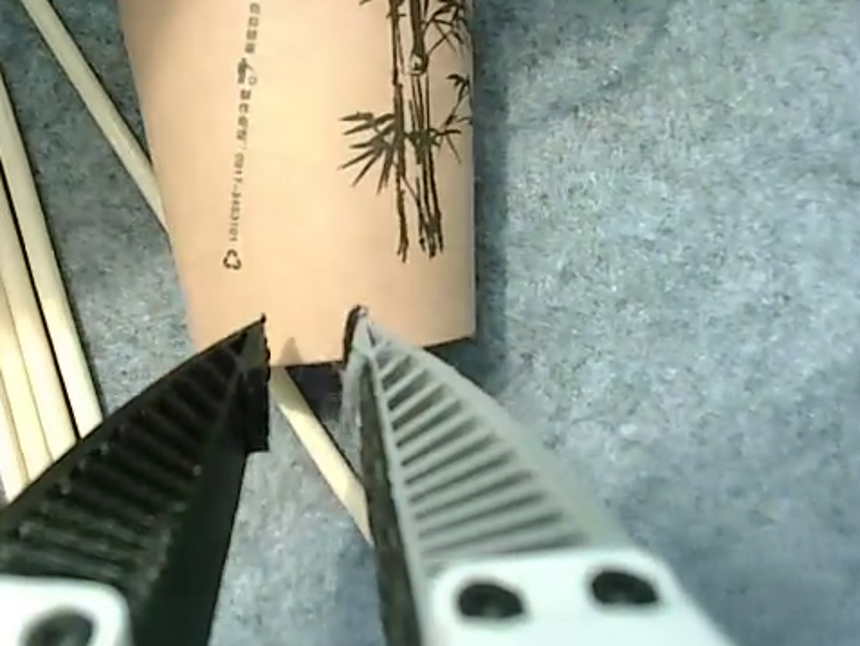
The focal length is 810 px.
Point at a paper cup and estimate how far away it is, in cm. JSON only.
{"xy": [294, 96], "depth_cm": 13.7}
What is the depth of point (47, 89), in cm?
19.6
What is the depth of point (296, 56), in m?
0.136
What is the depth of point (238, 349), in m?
0.129
